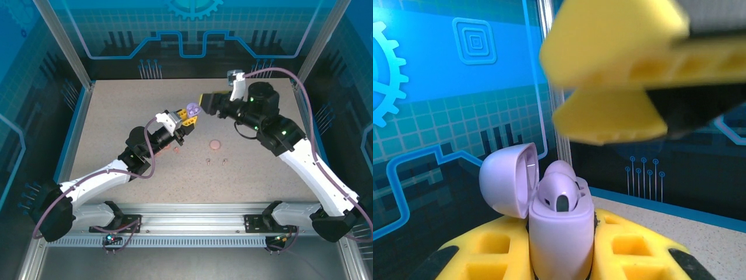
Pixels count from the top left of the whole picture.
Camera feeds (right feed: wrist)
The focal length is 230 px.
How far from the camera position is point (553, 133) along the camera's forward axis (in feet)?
2.847

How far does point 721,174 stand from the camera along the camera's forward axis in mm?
587

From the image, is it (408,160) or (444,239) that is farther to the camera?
(444,239)

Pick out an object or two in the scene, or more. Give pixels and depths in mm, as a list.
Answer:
- purple case (559, 239): 60 mm
- purple earbuds (558, 195): 64 mm

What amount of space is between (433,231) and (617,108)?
0.603 m

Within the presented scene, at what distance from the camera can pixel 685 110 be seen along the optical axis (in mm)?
108

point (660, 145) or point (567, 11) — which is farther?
point (660, 145)

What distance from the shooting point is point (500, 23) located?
66.4 centimetres

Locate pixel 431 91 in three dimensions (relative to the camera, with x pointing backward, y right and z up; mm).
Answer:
(-532, -304, 114)

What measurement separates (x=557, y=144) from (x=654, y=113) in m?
0.774

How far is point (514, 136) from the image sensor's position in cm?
72.8

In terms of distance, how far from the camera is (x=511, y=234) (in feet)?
0.219

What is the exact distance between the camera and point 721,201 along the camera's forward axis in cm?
60.3

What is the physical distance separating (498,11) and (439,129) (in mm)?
383

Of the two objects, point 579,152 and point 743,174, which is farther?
point 579,152

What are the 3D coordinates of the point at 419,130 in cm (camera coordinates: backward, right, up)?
(-51.7, -32.2, 2.0)

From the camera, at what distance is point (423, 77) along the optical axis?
51.8 cm

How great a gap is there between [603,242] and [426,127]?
0.570 metres
